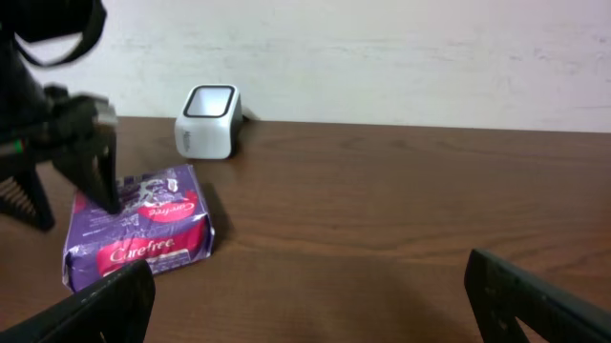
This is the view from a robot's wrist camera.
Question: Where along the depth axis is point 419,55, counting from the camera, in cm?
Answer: 52.9

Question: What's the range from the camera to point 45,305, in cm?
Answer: 27.1

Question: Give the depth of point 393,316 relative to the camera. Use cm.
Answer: 25.8

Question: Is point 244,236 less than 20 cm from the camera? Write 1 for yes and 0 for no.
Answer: 0

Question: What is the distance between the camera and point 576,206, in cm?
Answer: 38.1

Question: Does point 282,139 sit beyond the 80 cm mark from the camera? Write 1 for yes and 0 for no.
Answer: 0

